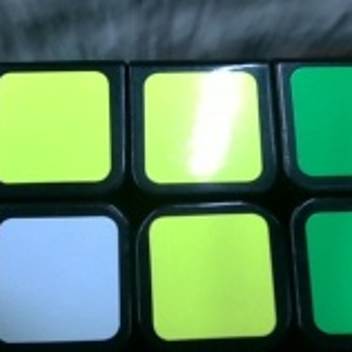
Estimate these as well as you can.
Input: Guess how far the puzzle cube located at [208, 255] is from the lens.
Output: 7.5 centimetres
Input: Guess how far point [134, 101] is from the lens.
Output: 8.0 centimetres
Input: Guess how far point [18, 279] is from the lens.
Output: 7.2 centimetres
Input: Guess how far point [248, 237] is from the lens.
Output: 7.6 centimetres
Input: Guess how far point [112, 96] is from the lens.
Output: 8.0 centimetres
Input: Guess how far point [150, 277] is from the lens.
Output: 7.3 centimetres
